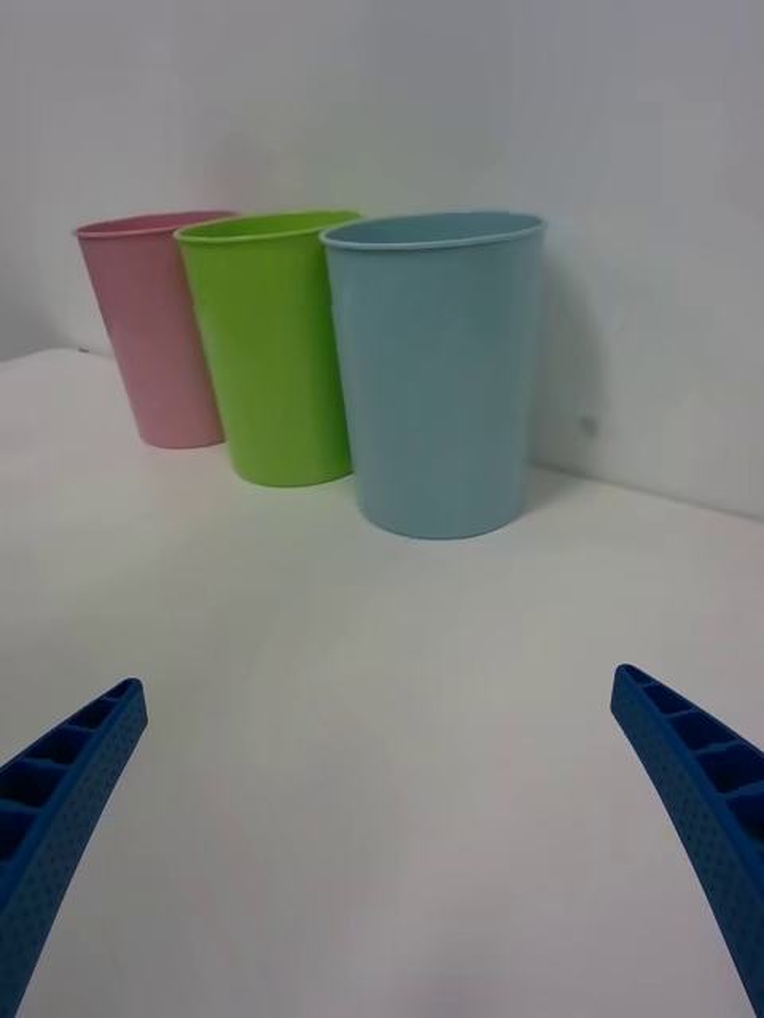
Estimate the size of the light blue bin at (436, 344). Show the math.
Actual span ≈ 26.2 cm
Opposite edges: (432, 215), (432, 536)
Span in pixels = 536 − 215 = 321 px
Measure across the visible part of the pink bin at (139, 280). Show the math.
Actual span ≈ 26.1 cm
Opposite edges: (152, 214), (172, 447)
Span in pixels = √((172 − 152)² + (447 − 214)²) = 234 px
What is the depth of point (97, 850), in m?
0.297
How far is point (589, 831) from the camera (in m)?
0.288
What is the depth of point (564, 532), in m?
0.504
